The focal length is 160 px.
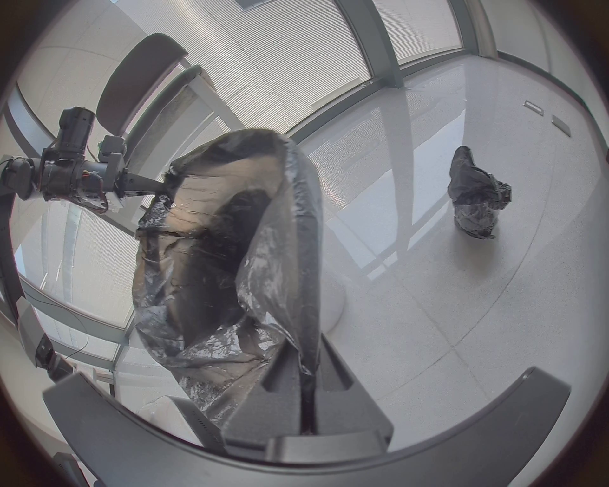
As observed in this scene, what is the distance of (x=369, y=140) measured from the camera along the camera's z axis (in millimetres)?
505

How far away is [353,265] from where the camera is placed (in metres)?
0.349

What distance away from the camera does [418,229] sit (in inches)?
12.04

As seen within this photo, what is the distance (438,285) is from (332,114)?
0.854 metres

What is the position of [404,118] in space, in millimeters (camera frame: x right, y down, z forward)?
(386, -485, 474)

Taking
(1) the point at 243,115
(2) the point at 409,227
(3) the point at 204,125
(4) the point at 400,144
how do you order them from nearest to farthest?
1. (3) the point at 204,125
2. (2) the point at 409,227
3. (4) the point at 400,144
4. (1) the point at 243,115

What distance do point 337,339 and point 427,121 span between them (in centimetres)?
73.4

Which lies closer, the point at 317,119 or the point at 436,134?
the point at 436,134

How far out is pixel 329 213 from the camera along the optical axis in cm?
44.8

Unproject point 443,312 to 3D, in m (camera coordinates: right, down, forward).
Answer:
(0.243, 0.119, 0.219)

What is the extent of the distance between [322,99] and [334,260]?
2.811 feet

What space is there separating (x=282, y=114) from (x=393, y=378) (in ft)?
3.354

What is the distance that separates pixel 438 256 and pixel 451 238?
0.159 ft

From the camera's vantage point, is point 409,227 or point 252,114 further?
point 252,114

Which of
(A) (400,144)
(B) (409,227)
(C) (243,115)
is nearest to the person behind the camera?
(B) (409,227)

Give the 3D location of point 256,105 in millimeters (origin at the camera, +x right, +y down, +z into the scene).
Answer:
(-223, -641, 604)

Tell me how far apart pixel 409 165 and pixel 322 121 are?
0.541 m

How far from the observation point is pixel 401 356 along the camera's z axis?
0.223 meters

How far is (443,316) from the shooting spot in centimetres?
21.6

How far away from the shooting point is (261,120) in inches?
26.11

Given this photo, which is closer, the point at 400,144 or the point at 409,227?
the point at 409,227

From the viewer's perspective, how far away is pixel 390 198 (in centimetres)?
37.2

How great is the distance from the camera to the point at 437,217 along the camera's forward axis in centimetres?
29.1
